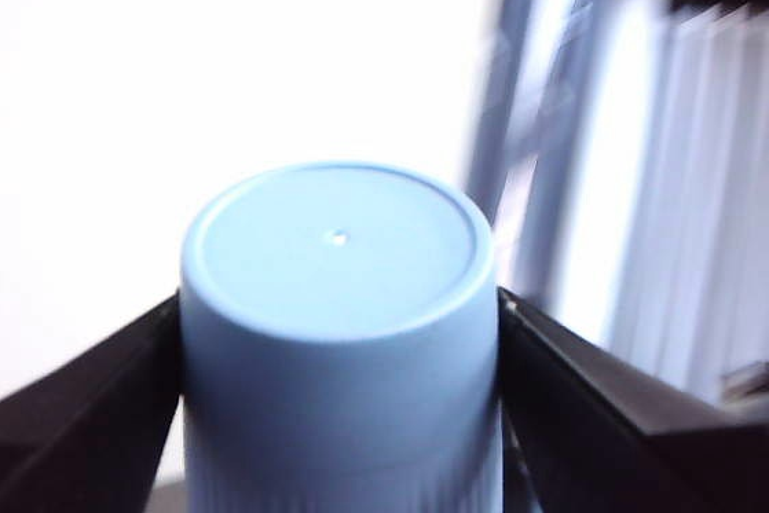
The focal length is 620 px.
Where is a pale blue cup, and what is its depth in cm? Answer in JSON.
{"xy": [341, 322], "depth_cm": 9.4}
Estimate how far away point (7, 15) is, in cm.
61.2
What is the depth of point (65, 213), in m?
0.676
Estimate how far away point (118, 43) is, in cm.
69.0
